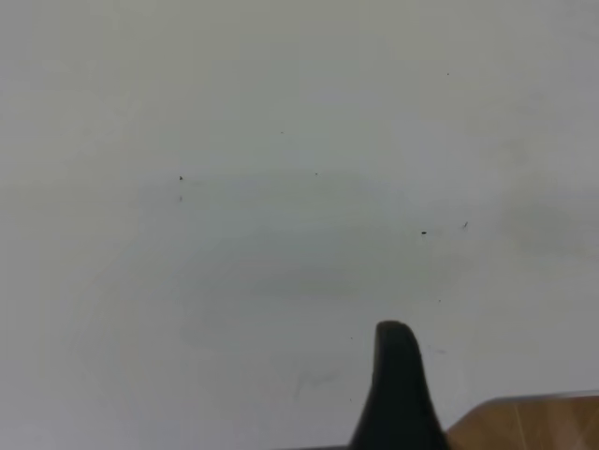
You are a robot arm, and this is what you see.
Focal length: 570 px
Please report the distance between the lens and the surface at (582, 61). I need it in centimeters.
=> Roughly 54.9 cm
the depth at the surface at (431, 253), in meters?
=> Roughly 0.463 m
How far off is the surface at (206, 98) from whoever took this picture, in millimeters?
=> Roughly 540 mm
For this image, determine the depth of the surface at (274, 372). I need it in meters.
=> Roughly 0.424 m
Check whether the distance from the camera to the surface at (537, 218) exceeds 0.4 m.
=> Yes
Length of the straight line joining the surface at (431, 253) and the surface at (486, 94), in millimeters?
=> Roughly 174 mm
